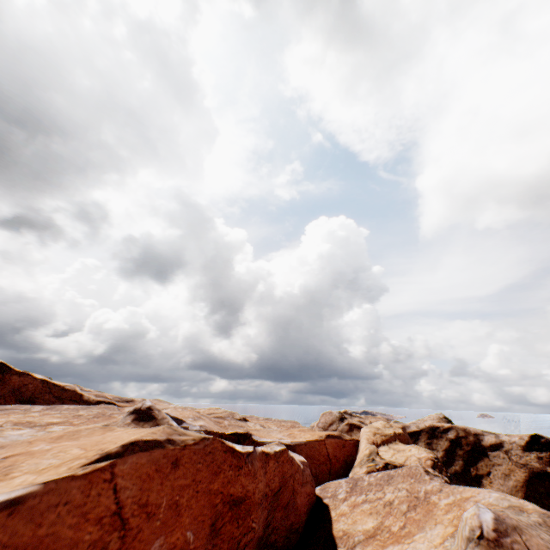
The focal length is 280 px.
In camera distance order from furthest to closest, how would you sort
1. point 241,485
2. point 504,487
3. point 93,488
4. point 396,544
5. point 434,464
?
point 504,487
point 434,464
point 396,544
point 241,485
point 93,488

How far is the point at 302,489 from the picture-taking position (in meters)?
21.0

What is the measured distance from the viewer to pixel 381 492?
20609 mm

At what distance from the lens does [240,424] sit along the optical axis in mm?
43406

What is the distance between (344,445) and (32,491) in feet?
119

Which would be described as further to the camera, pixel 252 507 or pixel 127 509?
pixel 252 507

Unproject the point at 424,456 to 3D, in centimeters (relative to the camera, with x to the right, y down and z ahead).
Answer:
(1715, 2079, 3145)

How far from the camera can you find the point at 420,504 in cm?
1806

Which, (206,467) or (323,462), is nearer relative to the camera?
(206,467)

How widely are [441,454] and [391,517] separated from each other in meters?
29.4

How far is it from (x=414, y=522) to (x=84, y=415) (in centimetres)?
3209

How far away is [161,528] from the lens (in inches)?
380

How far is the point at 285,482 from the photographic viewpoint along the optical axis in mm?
19125

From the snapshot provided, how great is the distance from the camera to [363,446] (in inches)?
1351

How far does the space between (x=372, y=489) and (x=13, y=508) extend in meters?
23.0

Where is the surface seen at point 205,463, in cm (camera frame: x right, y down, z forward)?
(-301, 820, 1195)

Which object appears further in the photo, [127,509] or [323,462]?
[323,462]

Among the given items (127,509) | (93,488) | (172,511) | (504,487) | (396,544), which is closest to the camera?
(93,488)

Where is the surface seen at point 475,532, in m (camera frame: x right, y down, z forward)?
(9.35, 12.00, 12.82)

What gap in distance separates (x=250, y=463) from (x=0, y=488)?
10536 mm

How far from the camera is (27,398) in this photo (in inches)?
1625

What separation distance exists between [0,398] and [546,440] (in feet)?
242

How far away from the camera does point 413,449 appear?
33312mm
